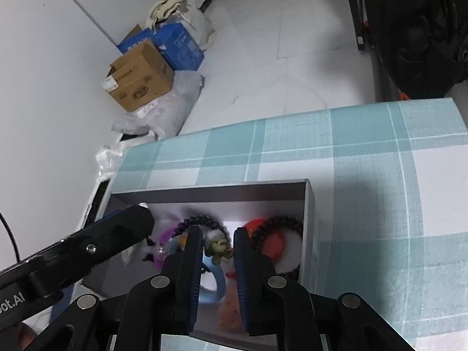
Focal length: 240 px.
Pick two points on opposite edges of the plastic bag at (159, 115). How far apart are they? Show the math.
Real size ≈ 39.3 cm
Endpoints: (136, 134), (202, 82)
Size in pixels = √((202 - 136)² + (134 - 82)²) = 84 px
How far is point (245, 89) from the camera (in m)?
0.990
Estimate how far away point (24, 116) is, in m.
0.721
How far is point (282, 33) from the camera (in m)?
1.105
